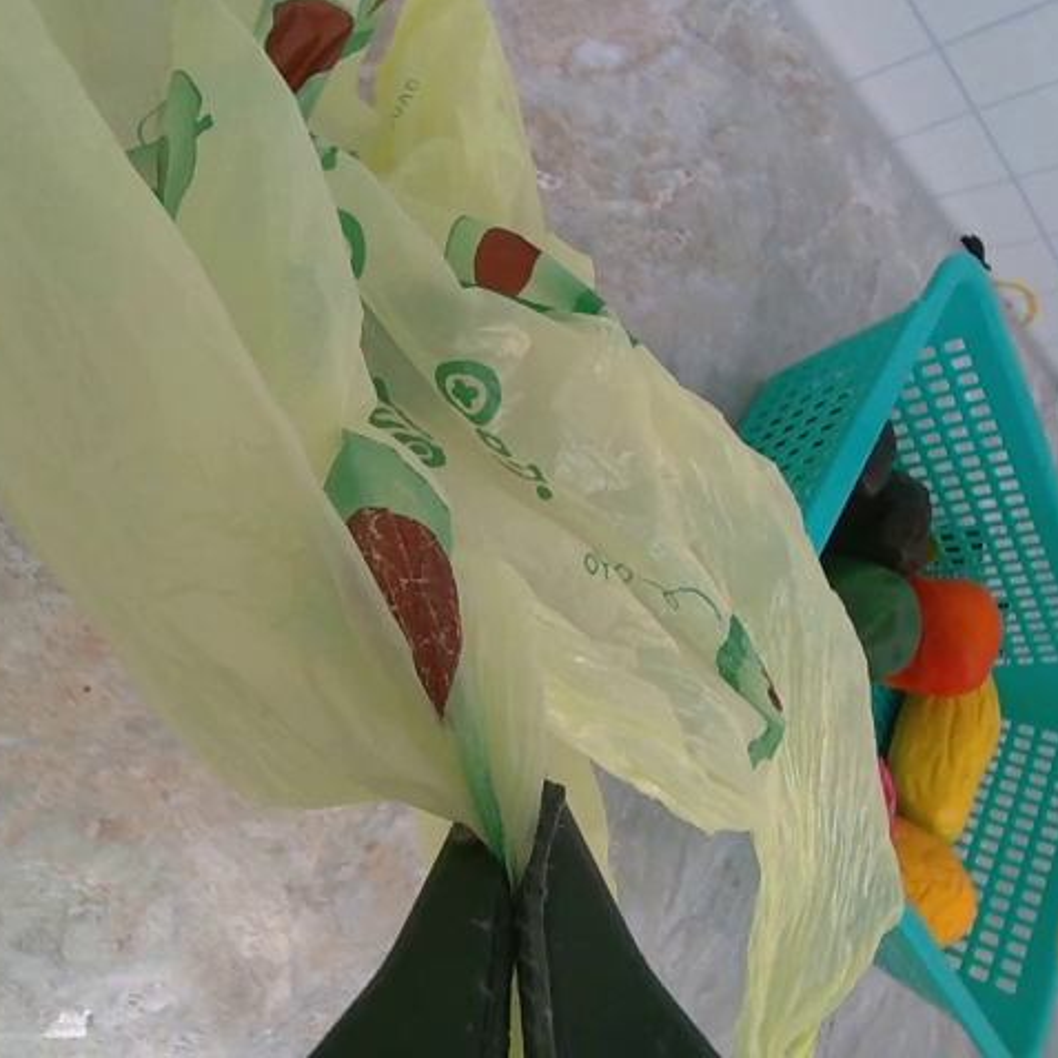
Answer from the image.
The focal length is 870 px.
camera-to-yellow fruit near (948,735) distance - 500 mm.
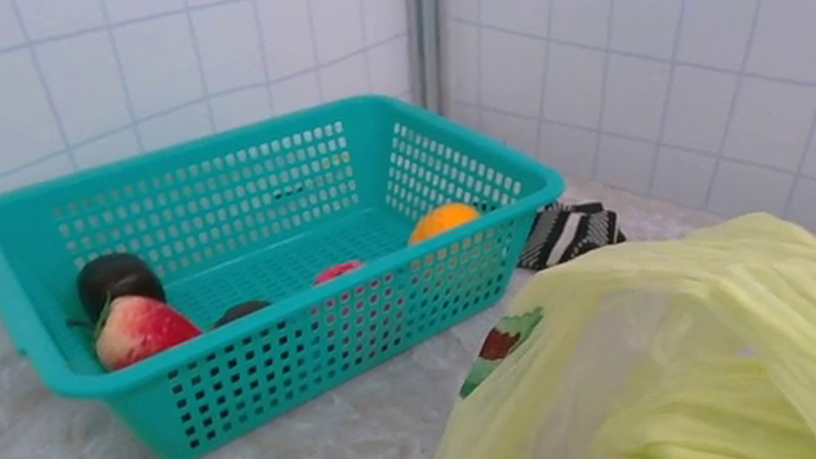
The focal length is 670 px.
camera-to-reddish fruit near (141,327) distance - 439 mm.
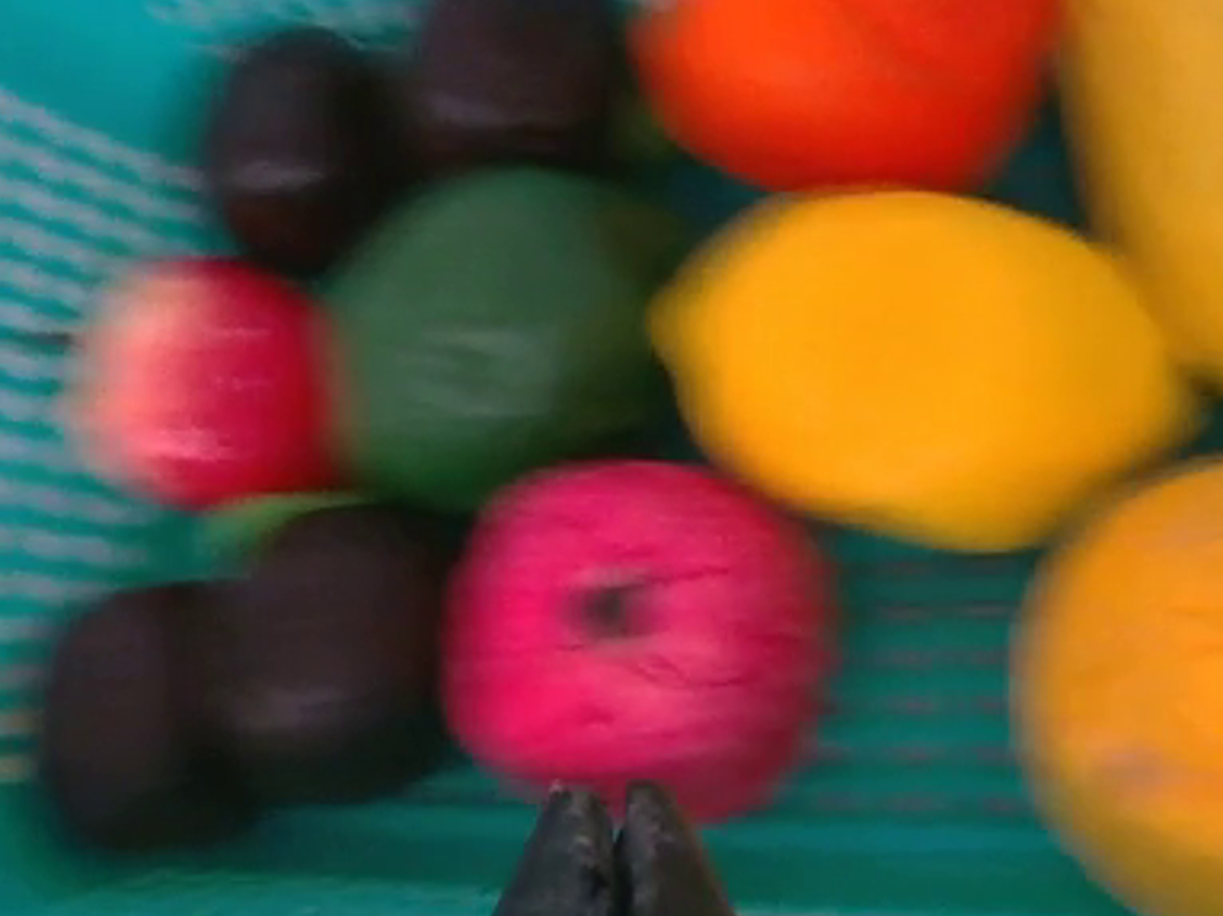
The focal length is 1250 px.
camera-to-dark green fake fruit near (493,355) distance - 235 mm.
